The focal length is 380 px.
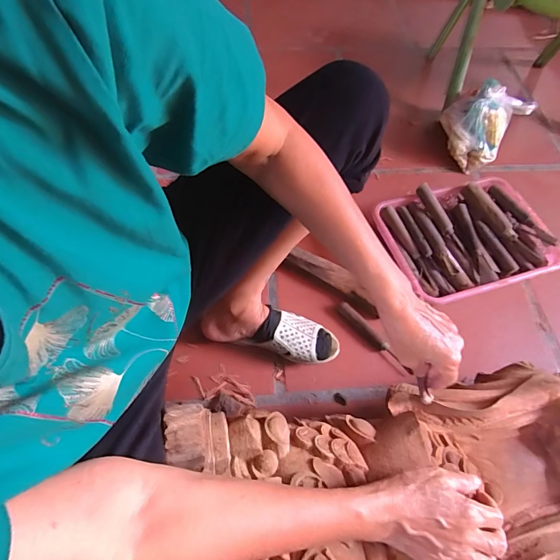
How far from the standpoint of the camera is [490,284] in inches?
26.39

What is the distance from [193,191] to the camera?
434 millimetres

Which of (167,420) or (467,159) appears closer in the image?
(167,420)

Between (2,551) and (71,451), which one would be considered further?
(71,451)

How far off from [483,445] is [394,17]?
1272mm

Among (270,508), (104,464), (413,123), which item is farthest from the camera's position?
(413,123)

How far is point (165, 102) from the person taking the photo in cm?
21.0

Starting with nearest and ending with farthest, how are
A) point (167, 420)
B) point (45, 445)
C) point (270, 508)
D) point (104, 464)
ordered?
point (45, 445) → point (104, 464) → point (270, 508) → point (167, 420)

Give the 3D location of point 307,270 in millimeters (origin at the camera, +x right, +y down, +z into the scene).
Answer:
(54, -19, 732)

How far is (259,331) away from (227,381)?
0.11 m

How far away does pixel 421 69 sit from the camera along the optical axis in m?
1.19

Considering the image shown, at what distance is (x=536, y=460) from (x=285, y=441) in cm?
32.2

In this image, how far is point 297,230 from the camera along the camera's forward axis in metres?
0.50

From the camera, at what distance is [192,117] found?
22.4cm

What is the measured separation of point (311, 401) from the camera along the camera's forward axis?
0.64m

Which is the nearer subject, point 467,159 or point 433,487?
point 433,487

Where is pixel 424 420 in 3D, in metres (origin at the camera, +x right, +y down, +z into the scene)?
(0.190, 0.184, 0.496)

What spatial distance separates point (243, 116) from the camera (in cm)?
26.1

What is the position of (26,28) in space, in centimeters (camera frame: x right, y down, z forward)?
(-9.0, -8.9, 13.4)

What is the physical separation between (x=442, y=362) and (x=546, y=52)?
1.27 m

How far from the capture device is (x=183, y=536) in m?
0.27

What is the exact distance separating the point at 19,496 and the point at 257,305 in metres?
0.42

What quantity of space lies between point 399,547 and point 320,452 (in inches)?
4.39
